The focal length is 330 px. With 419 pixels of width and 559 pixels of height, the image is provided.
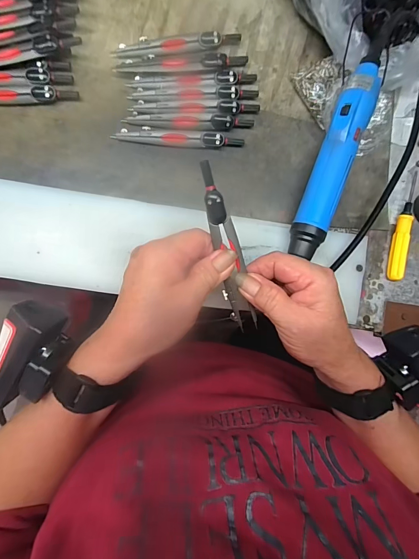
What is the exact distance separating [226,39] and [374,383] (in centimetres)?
35.6

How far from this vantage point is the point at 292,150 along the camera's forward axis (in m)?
0.35

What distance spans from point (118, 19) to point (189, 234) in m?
0.27

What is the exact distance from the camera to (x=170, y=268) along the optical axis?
218mm

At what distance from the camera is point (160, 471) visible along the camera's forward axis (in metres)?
0.22

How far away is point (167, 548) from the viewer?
174 millimetres

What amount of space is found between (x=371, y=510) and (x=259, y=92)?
14.67 inches

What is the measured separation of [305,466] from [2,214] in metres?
0.34

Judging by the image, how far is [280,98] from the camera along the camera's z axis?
1.157ft

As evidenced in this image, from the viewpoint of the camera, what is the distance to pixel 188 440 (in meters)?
0.24

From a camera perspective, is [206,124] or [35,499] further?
[206,124]

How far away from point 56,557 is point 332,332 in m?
0.21

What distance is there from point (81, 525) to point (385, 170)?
40.8 cm

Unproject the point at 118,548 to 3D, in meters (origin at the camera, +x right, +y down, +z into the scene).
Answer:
(-0.047, 0.140, 0.172)

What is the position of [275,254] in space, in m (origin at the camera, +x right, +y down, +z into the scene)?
(0.050, -0.019, 0.248)

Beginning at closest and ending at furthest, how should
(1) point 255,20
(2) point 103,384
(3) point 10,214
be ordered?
(2) point 103,384 → (3) point 10,214 → (1) point 255,20

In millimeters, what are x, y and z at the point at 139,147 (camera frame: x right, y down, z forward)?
(-71, -134, 334)

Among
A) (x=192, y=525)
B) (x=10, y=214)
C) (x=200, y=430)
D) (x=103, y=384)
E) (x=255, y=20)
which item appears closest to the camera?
(x=192, y=525)

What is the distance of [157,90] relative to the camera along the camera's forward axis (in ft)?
1.10

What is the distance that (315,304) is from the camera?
9.10 inches

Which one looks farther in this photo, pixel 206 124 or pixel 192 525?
pixel 206 124

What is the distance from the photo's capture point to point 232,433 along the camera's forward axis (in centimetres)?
24.9

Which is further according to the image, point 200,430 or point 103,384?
point 200,430
